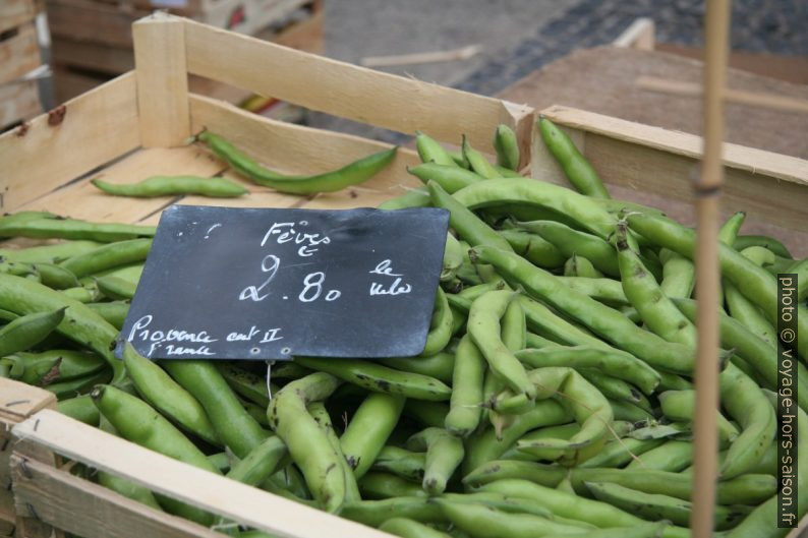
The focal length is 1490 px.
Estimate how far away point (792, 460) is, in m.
0.857
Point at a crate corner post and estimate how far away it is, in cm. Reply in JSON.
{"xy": [162, 80], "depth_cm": 131.5}
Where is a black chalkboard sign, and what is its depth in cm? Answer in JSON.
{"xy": [286, 285], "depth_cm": 95.9}
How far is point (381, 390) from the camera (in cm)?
89.5
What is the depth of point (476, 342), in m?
0.892
